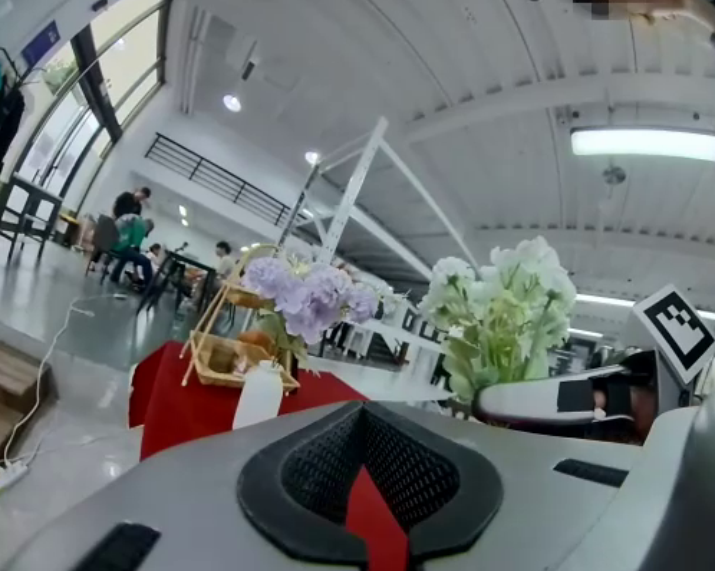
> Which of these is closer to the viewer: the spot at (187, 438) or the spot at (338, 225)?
spot at (187, 438)
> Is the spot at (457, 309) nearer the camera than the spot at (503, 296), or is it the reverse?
spot at (503, 296)
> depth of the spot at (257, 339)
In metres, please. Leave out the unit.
1.004
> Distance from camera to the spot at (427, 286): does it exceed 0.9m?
Yep
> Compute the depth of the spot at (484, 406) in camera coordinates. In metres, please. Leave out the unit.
0.116
